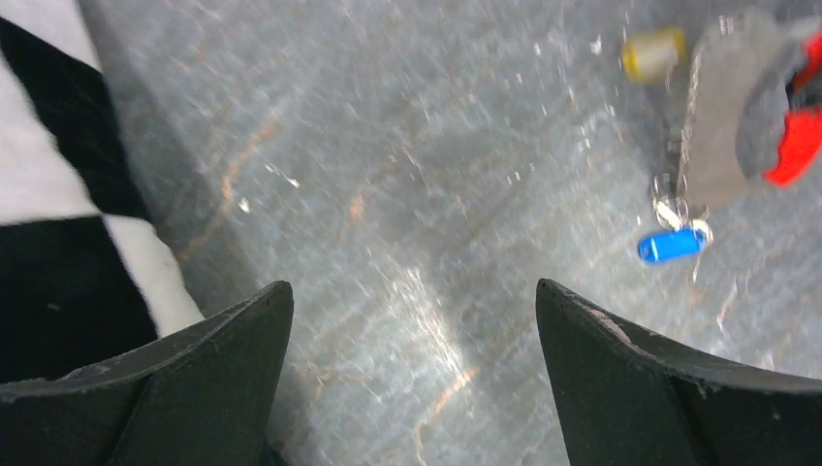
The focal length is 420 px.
The approach depth from the fingertips to the blue key is about 121 millimeters.
Horizontally, the blue key is offset from the gripper to the right.
